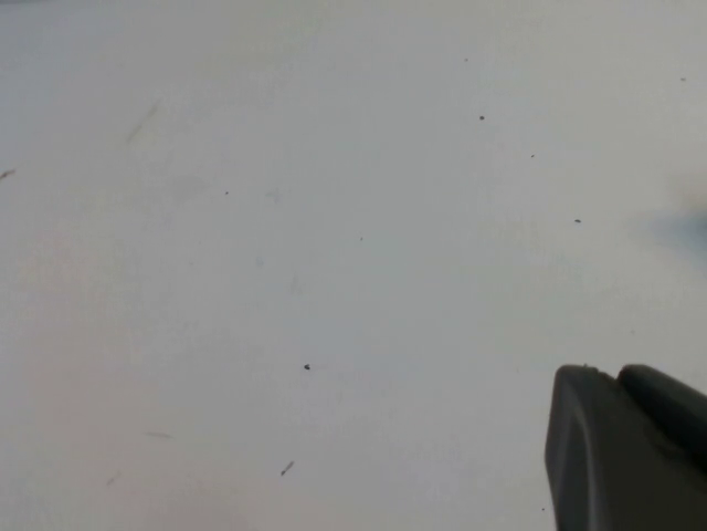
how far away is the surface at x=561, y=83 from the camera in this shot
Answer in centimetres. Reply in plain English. The distance from the camera to the surface at x=561, y=83 is 42.5 centimetres.
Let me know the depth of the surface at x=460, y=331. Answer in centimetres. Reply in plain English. In camera coordinates, the surface at x=460, y=331 has a depth of 29.3 centimetres.
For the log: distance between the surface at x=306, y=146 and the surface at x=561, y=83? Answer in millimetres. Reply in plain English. The 3D distance between the surface at x=306, y=146 and the surface at x=561, y=83 comes to 166 millimetres.
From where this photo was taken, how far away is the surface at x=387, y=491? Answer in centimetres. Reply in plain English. In this image, the depth of the surface at x=387, y=491 is roughly 24.4 centimetres.
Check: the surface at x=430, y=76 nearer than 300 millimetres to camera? nope
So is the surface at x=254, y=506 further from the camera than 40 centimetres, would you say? nope
